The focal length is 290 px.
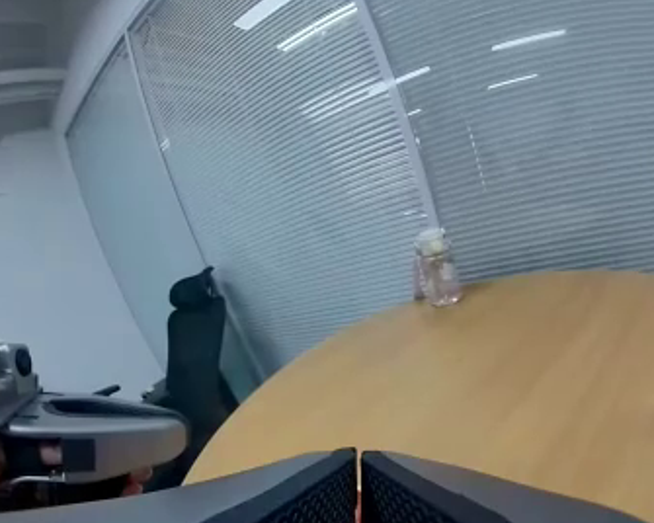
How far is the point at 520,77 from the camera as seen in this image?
0.636 metres

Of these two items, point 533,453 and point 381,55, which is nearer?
point 533,453

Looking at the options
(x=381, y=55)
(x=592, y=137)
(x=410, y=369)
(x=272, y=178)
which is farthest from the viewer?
(x=272, y=178)

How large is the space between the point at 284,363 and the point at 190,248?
0.720 meters

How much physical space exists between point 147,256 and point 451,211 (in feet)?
5.303

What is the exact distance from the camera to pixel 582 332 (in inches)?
13.80

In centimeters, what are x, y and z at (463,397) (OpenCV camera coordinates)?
(18.2, 18.0, 34.2)

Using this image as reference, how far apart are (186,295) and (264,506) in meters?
1.390

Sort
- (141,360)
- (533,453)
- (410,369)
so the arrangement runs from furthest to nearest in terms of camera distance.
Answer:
1. (141,360)
2. (410,369)
3. (533,453)

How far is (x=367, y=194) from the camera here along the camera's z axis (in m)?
0.930

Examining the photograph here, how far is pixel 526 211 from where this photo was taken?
0.715 meters

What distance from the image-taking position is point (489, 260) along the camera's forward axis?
797mm

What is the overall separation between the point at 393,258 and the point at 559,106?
0.656 metres

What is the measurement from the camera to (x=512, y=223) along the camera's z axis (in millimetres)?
742

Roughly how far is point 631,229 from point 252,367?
1.647 metres

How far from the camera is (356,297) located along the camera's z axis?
1.053 metres

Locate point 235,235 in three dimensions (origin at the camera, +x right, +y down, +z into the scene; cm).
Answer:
(-38.6, -11.4, 124.0)

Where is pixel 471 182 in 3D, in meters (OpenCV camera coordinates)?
(0.400, -0.232, 0.771)

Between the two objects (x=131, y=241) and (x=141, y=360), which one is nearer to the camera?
(x=131, y=241)

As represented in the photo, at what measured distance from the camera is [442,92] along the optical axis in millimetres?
745

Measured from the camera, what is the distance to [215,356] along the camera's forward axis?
1103 millimetres

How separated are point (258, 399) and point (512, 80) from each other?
38.85 inches

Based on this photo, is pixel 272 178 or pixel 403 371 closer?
pixel 403 371
